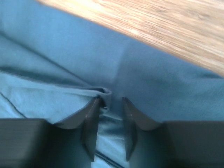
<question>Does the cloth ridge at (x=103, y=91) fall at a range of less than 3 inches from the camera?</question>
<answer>No.</answer>
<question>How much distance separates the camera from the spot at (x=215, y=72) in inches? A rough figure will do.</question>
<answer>5</answer>
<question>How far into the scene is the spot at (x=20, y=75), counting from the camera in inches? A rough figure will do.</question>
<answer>8</answer>
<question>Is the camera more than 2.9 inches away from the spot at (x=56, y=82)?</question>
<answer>Yes.</answer>
